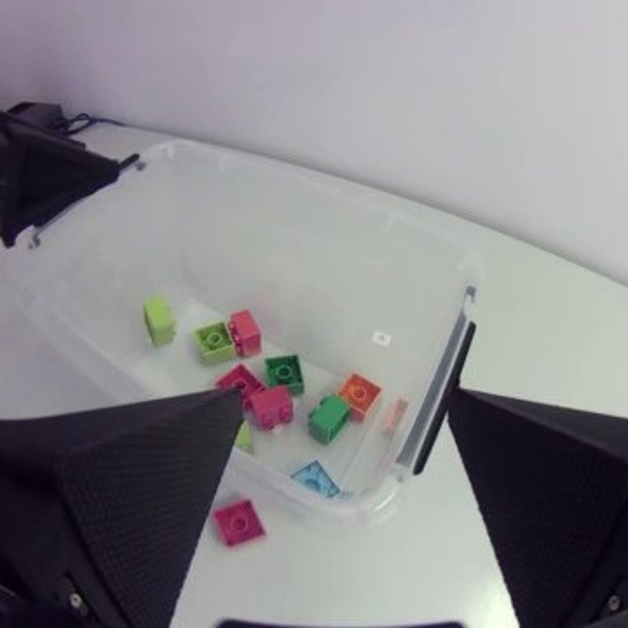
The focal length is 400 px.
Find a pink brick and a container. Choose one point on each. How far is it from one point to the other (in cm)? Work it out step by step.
Pink brick: pixel (245, 328), depth ≈ 35.8 cm
Container: pixel (229, 232), depth ≈ 32.8 cm
Offset across the image ≈ 8.5 cm
Depth offset = 35.8 - 32.8 = 3.0 cm
Distance = √(offset across the image² + depth offset²) = √(8.5² + 3.0²) = 9.0 cm
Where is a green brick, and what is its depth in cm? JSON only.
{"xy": [283, 367], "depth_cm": 34.7}
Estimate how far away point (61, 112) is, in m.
0.681
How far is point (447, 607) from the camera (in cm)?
23.5
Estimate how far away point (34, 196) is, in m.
0.131
